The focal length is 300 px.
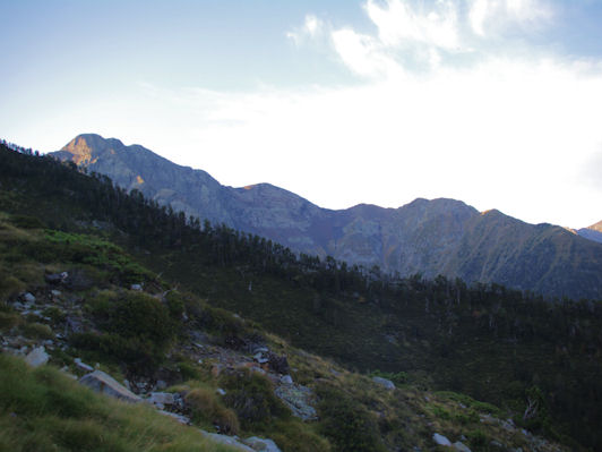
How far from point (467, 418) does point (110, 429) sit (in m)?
20.7

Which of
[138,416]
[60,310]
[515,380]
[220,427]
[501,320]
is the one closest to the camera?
[138,416]

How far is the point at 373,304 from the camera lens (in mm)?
77112

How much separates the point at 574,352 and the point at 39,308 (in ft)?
252

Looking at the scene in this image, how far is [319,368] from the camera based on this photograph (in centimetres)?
1799

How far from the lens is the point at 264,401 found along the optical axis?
10007 millimetres

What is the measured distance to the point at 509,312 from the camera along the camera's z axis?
71.7 meters

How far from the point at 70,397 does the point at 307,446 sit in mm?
6575

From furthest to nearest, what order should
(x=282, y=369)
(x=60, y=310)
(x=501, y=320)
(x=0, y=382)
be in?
(x=501, y=320)
(x=282, y=369)
(x=60, y=310)
(x=0, y=382)

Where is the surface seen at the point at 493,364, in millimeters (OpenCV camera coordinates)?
(33022, 23652, 50690)

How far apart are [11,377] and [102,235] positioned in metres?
74.9

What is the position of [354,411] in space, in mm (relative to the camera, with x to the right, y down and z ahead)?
(2160, 7408, 12032)

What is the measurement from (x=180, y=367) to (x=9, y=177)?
8872cm

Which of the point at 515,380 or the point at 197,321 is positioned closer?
the point at 197,321

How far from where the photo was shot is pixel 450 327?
64995mm

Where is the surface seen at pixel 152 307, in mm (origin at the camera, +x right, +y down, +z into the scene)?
(-5608, 3100, 11739)

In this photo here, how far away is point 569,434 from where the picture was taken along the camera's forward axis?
117 ft

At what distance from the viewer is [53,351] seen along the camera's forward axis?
27.0 ft

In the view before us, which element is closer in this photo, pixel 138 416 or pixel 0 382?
pixel 0 382

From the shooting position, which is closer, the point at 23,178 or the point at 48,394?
the point at 48,394

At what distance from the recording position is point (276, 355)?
1493 centimetres

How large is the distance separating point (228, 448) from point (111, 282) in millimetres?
10390

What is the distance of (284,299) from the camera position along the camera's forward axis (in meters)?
64.3
